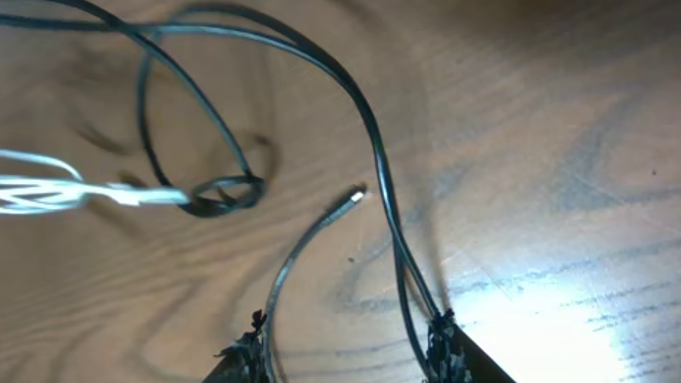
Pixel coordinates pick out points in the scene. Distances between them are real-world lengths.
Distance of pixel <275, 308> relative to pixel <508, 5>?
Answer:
roughly 0.218 m
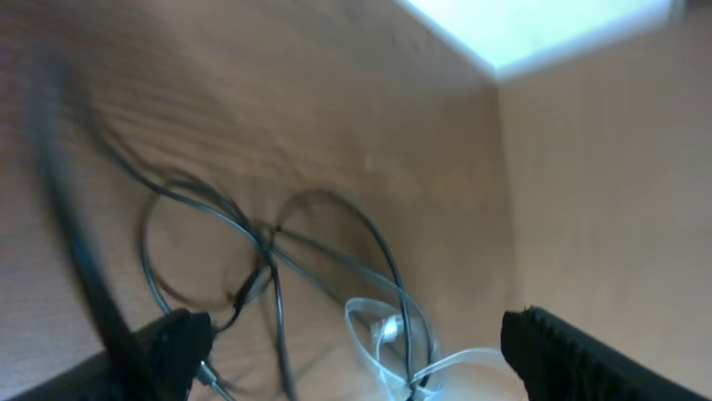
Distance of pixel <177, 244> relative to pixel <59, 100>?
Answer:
roughly 0.133 m
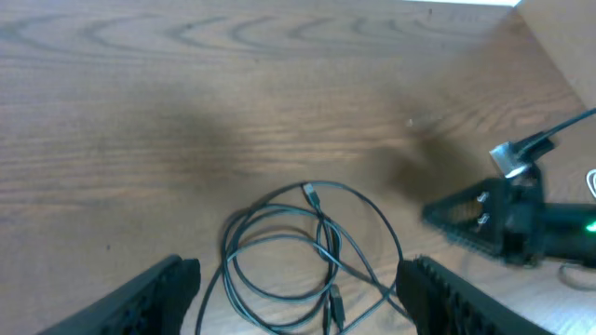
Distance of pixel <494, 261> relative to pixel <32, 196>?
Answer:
roughly 0.606 m
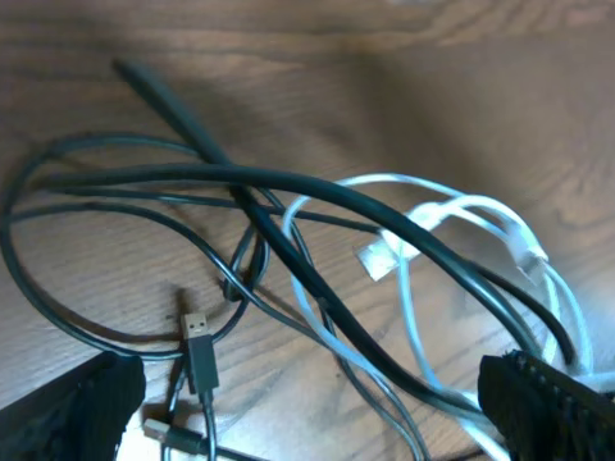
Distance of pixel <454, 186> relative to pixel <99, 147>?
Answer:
roughly 0.265 m
